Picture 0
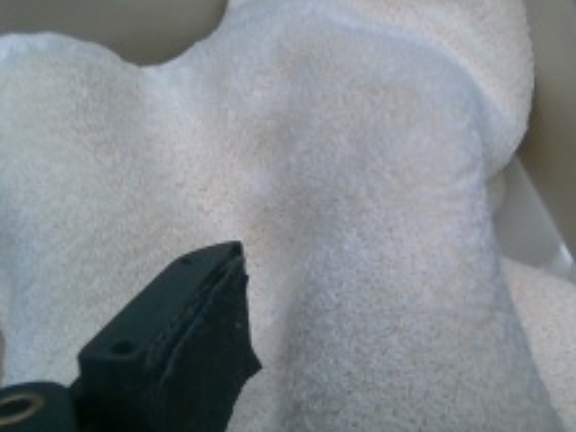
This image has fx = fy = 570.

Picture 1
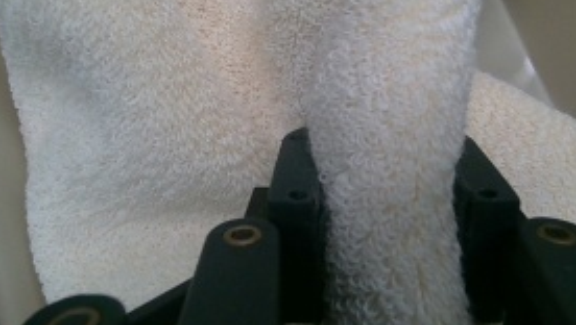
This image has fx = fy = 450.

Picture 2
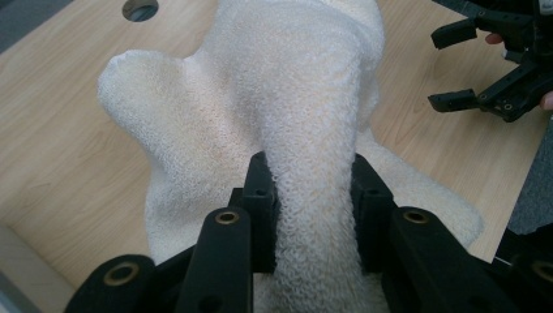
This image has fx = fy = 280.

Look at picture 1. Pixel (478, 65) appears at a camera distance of 184 mm.
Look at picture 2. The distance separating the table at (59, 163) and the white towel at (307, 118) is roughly 323 mm.
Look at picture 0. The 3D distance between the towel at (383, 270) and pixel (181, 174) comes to 77 mm.
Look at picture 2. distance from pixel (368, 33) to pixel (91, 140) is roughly 307 mm
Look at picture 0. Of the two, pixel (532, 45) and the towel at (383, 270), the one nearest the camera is the towel at (383, 270).
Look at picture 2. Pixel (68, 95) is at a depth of 333 mm.
